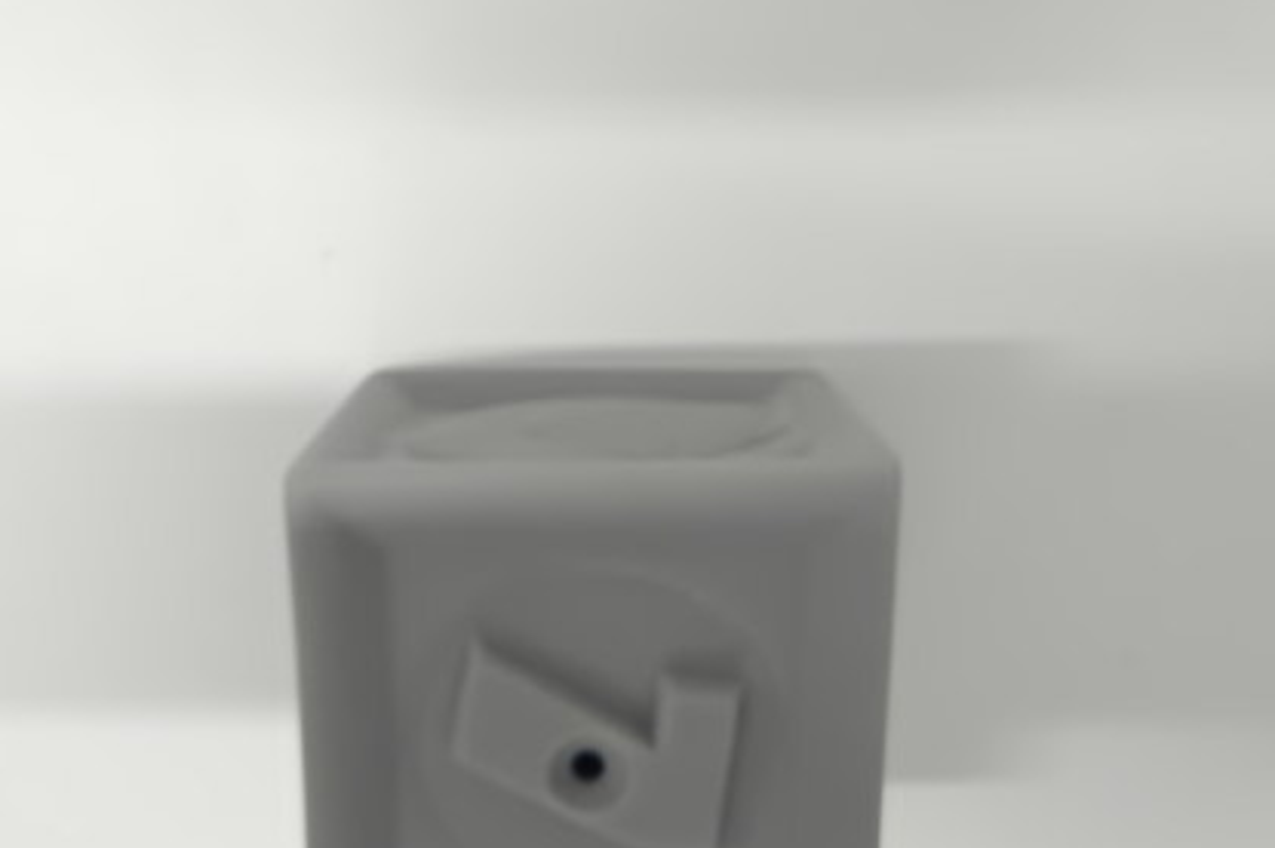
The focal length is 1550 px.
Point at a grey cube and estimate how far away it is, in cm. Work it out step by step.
Position in the image: (594, 588)
Edges: (304, 684), (887, 688)
Apparent span = sqrt((887 - 304)**2 + (688 - 684)**2) = 583 px
Actual span ~ 5.4 cm
Distance from the camera = focal length * actual span / apparent span = 1550 * 5.4 / 583 = 14.4 cm
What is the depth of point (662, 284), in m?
0.18
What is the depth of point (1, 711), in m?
0.20
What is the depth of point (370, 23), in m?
0.17
